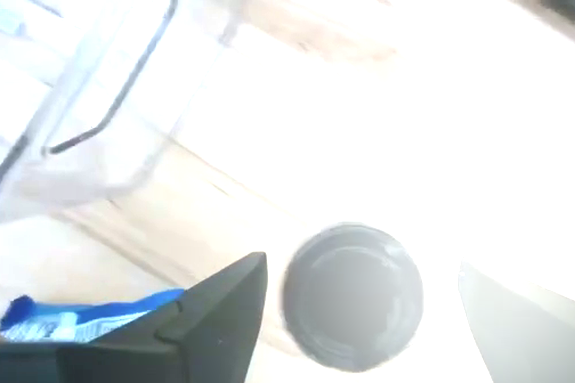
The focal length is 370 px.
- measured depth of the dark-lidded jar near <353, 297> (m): 0.107
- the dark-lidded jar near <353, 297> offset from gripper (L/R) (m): 0.004 left
